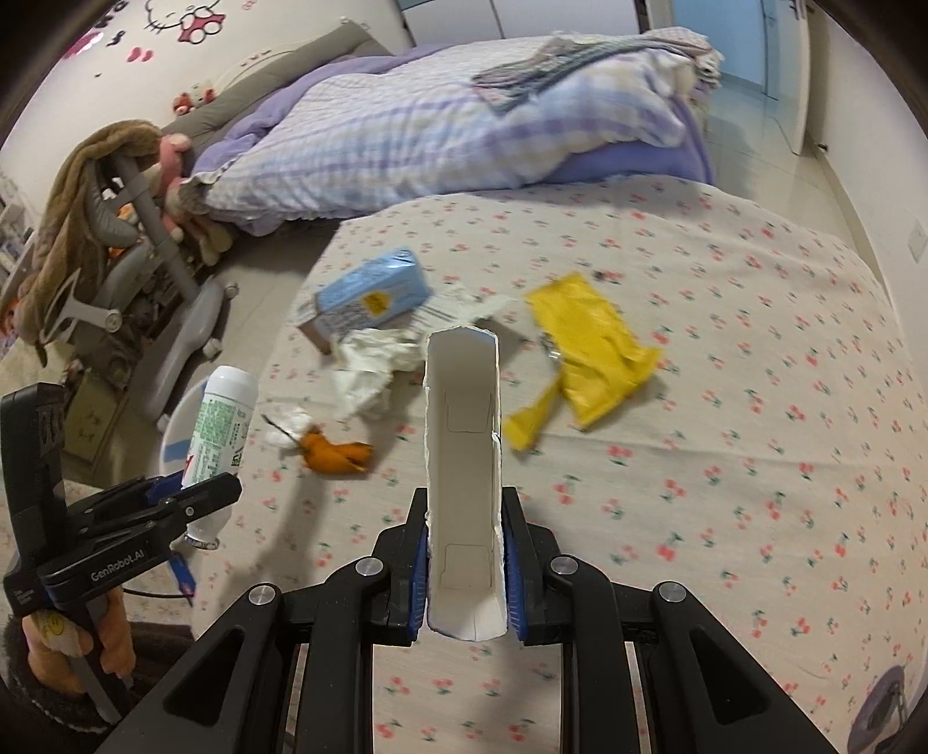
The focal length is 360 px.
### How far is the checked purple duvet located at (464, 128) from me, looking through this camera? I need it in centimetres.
Maybe 34.4 centimeters.

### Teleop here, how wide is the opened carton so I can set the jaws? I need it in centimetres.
Looks like 2.0 centimeters.

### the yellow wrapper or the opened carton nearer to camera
Closer: the opened carton

